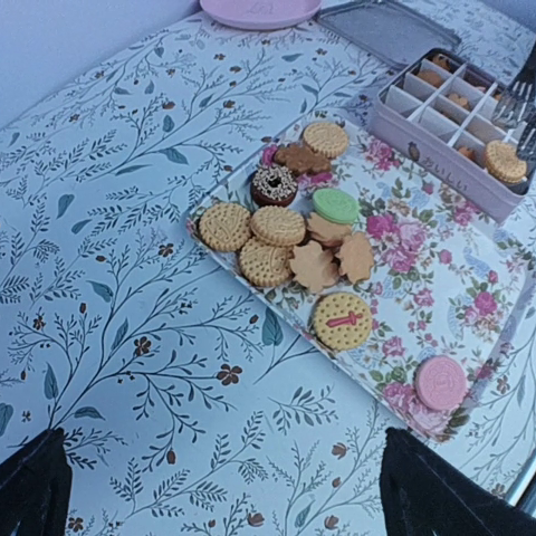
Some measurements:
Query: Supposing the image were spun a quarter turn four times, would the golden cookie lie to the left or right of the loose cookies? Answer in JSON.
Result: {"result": "right"}
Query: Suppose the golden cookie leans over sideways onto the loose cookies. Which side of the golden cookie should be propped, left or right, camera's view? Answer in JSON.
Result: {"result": "left"}
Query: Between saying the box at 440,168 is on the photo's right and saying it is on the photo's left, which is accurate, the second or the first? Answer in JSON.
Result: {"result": "the first"}
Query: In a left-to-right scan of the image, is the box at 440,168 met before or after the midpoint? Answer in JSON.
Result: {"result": "after"}
